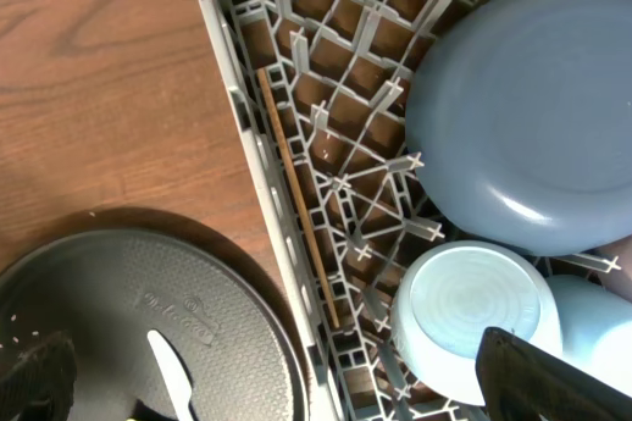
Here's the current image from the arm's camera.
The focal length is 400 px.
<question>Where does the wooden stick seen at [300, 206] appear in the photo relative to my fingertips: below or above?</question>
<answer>Above.</answer>
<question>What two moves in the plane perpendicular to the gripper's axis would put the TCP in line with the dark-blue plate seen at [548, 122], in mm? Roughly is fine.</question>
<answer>Right by 174 millimetres / up by 22 millimetres.</answer>
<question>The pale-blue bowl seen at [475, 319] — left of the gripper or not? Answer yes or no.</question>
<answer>No.</answer>
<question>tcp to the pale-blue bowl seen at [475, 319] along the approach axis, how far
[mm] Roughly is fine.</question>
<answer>145 millimetres.</answer>
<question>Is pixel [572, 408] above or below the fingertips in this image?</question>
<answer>Below.</answer>
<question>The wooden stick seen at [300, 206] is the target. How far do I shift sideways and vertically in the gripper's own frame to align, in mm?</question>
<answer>Right by 20 millimetres / down by 67 millimetres.</answer>
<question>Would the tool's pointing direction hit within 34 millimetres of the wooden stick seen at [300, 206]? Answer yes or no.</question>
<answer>No.</answer>
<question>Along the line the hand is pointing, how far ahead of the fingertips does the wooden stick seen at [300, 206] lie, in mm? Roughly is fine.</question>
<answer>254 millimetres.</answer>
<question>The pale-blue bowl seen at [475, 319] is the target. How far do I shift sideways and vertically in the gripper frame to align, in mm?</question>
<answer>Right by 135 millimetres / down by 103 millimetres.</answer>
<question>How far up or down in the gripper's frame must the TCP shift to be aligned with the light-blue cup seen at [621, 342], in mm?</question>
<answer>Down by 110 millimetres.</answer>
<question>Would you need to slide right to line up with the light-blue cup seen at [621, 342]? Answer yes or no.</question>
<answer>Yes.</answer>
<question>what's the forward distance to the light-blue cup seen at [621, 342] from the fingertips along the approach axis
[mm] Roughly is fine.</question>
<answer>131 millimetres.</answer>
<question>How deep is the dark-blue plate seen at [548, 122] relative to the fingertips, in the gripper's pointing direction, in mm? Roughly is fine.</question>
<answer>184 millimetres.</answer>
